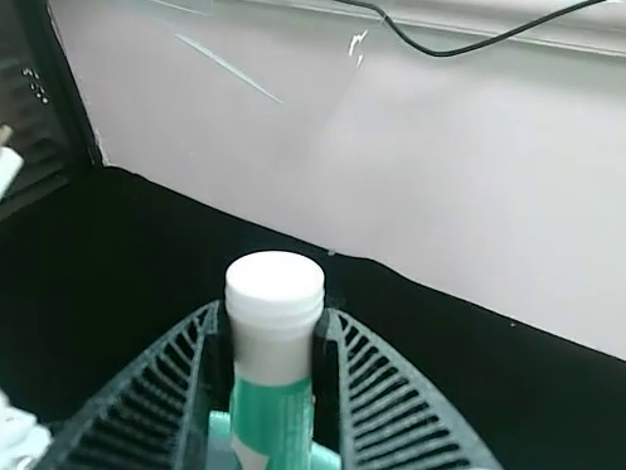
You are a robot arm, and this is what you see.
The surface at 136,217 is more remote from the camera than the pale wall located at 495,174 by 26.7 cm.
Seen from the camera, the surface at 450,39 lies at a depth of 37.1 cm.
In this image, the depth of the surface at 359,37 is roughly 41.5 cm.
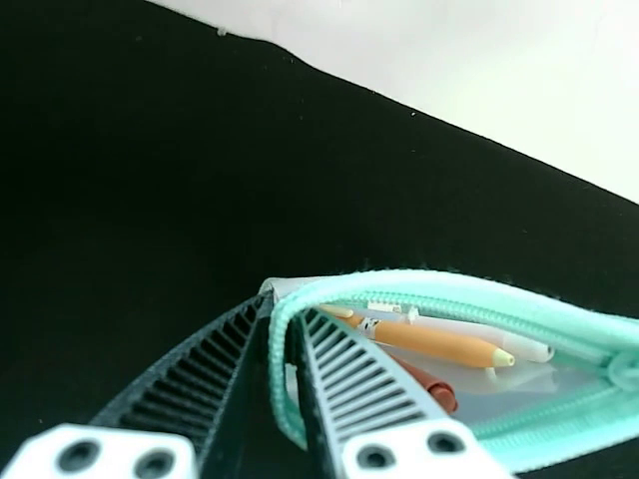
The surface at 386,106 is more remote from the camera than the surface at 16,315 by 9.0 cm.
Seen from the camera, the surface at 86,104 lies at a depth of 28.4 cm.
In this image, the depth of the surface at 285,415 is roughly 12.7 cm.
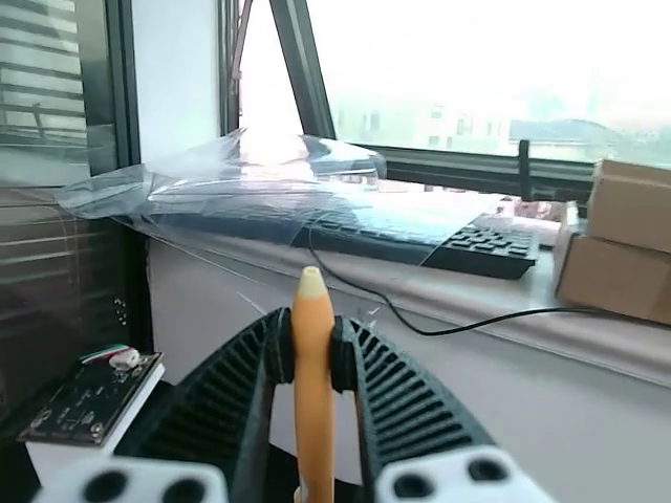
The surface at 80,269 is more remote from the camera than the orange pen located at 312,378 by 54.4 cm.
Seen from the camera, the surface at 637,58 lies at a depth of 57.4 cm.
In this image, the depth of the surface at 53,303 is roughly 65.8 cm.
